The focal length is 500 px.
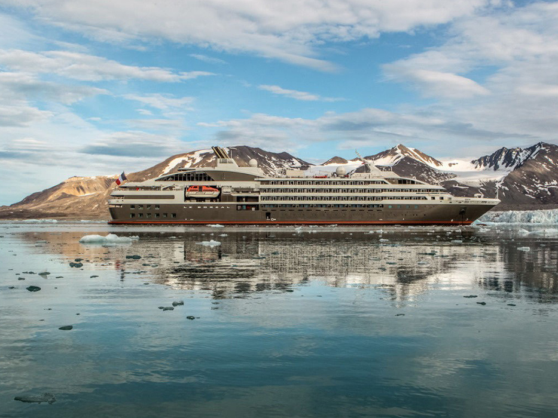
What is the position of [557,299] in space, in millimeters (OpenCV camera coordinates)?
(8724, 2847, 15608)

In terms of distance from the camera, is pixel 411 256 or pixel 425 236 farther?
pixel 425 236

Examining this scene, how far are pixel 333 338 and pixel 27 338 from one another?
654cm

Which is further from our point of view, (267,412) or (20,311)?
(20,311)

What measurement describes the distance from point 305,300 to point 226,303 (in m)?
2.49

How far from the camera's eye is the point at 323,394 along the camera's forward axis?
7.55 metres

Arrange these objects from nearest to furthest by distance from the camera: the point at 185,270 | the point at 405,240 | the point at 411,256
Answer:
the point at 185,270
the point at 411,256
the point at 405,240

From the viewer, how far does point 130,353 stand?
9.65 m

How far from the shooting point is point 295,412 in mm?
6902

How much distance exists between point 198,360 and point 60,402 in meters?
2.50

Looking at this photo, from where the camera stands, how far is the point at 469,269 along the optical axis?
24233 mm

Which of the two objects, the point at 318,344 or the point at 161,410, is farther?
the point at 318,344

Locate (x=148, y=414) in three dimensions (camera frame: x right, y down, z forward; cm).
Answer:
(-177, 279, 684)

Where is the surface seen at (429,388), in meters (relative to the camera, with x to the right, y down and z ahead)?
(2.35, 2.80, 7.78)

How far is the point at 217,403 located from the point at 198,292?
32.7ft

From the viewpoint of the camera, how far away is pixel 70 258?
3014cm

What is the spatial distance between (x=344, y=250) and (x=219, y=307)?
904 inches

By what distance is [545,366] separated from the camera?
8.75 meters

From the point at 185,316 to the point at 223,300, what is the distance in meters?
2.38

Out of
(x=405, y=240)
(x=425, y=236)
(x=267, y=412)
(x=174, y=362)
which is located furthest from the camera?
(x=425, y=236)

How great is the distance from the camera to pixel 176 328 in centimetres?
1171

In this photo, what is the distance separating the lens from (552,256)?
3167 cm

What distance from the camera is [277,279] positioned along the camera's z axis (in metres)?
20.5
